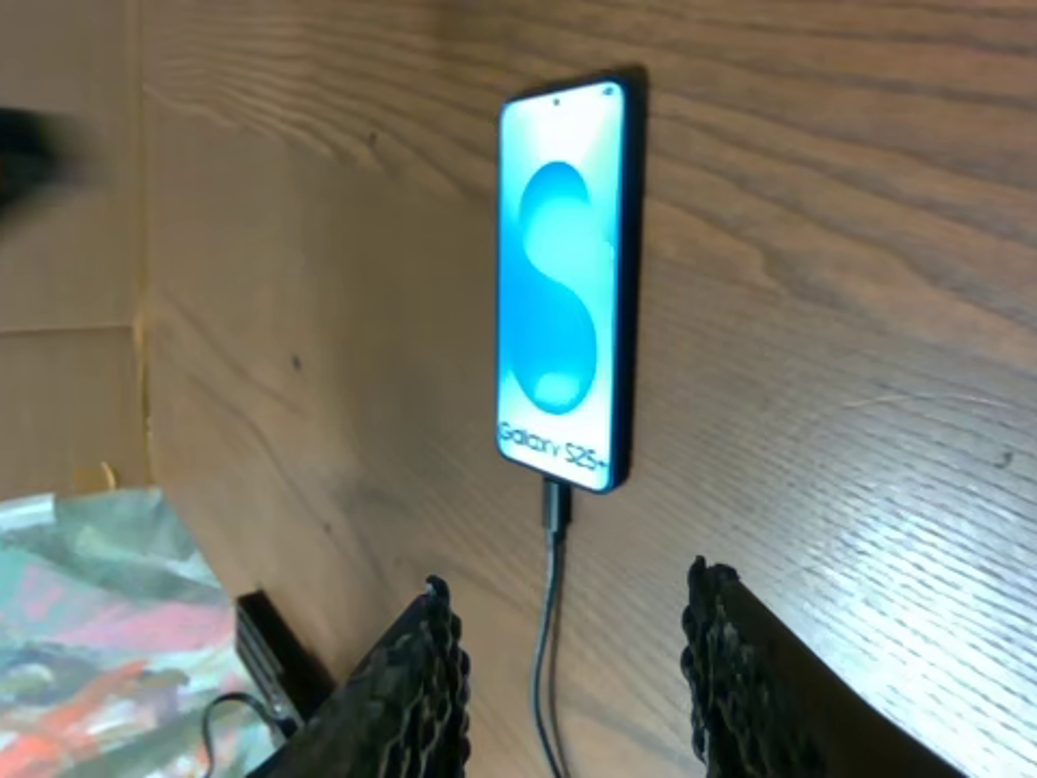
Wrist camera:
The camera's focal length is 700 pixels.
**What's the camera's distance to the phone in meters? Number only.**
0.267

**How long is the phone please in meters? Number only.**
0.159

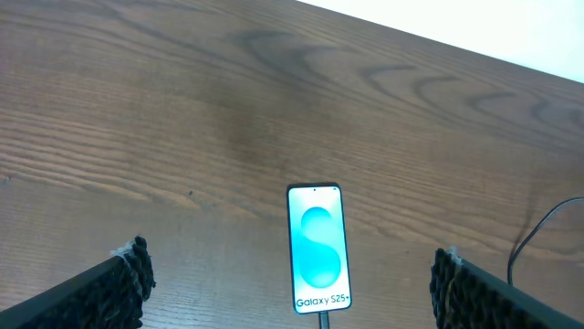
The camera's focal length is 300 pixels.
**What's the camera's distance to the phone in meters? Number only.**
0.380

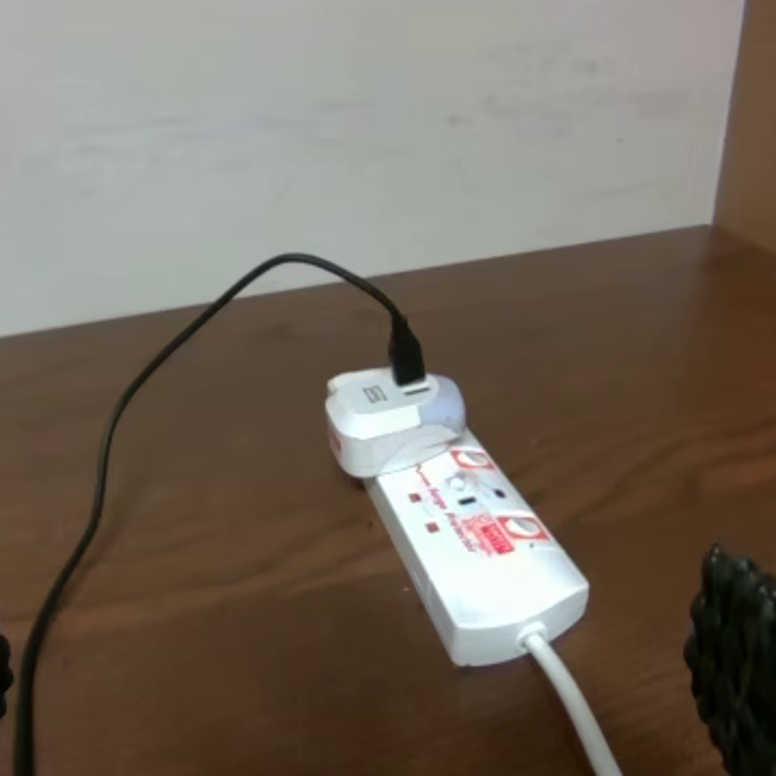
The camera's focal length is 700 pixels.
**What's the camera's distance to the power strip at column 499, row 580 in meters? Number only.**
0.286

